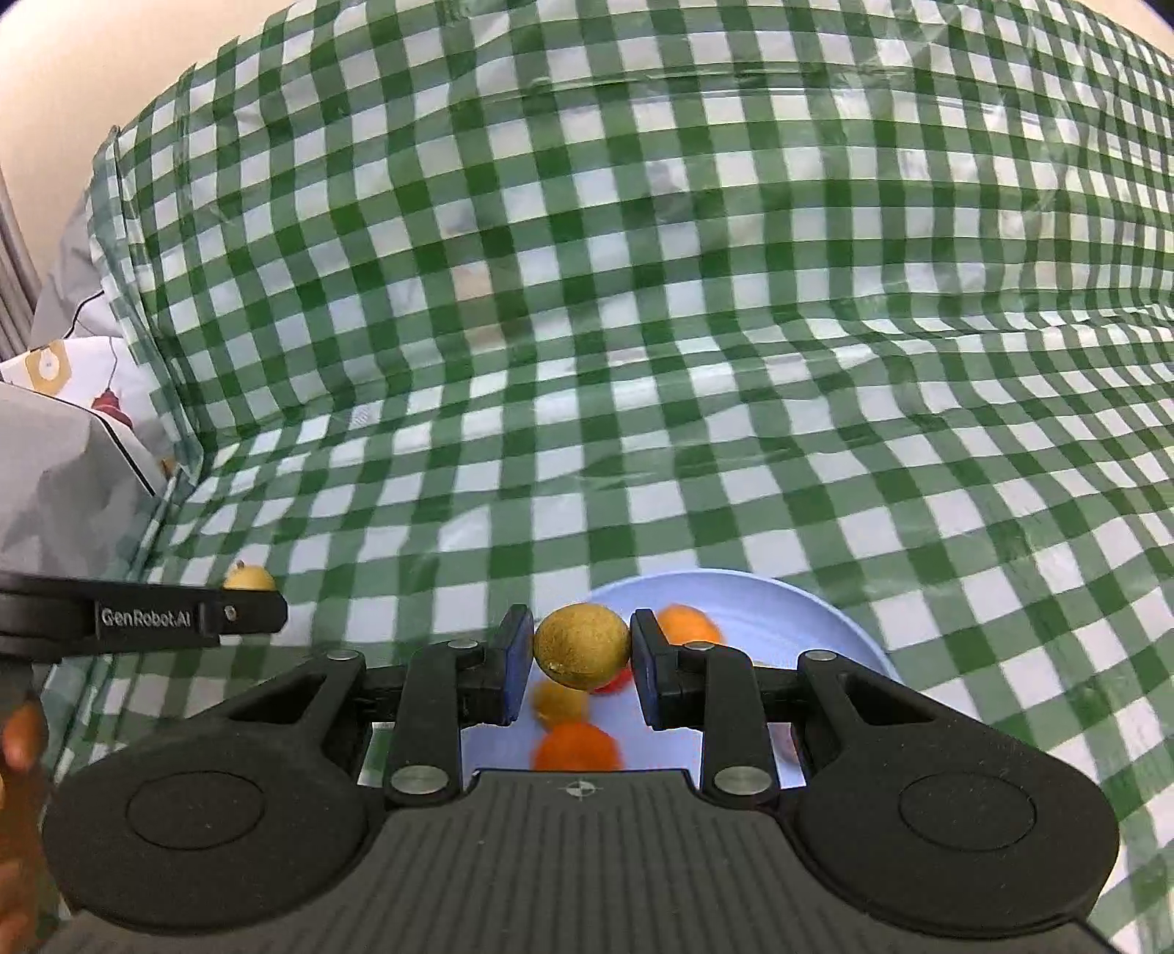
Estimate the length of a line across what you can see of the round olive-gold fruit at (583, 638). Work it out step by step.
True span ≈ 2.2 cm
Edge pixels: (570, 688), (594, 603)
Apparent span = √((594 − 570)² + (688 − 603)²) = 88 px
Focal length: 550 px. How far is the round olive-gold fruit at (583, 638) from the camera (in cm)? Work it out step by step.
Distance from the camera = focal length × true span / apparent span = 550 × 2.2 / 88 = 13.8 cm
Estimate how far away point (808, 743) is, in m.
0.075
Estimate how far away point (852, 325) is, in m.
0.447
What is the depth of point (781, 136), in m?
0.379
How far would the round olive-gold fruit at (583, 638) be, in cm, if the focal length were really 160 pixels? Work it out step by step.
Distance from the camera = focal length × true span / apparent span = 160 × 2.2 / 88 = 4.0 cm
